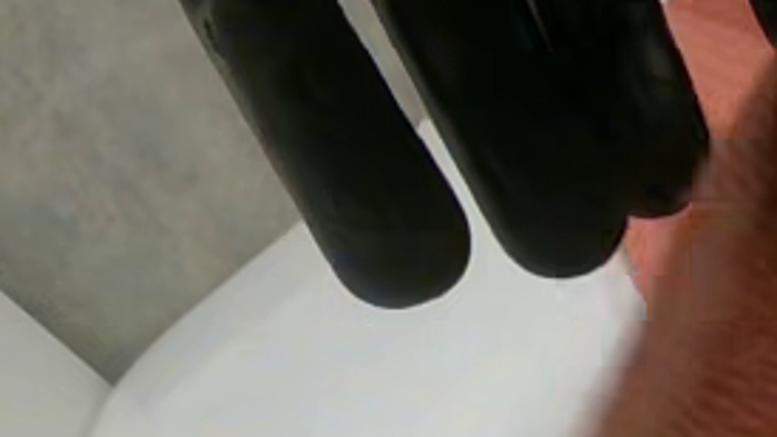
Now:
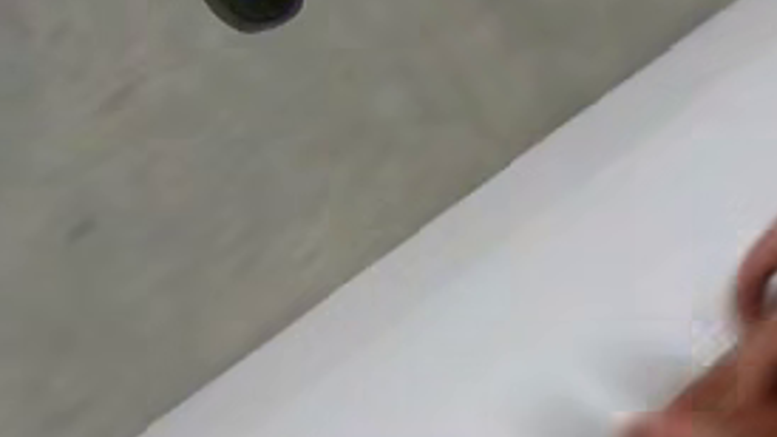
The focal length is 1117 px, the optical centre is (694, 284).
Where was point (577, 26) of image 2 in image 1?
out of view
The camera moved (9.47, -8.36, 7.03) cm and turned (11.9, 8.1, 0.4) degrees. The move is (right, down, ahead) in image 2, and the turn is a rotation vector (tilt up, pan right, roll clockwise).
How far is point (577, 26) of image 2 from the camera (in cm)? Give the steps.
In image 1: out of view, so can't triangulate
Estimated depth ≈ 63.7 cm
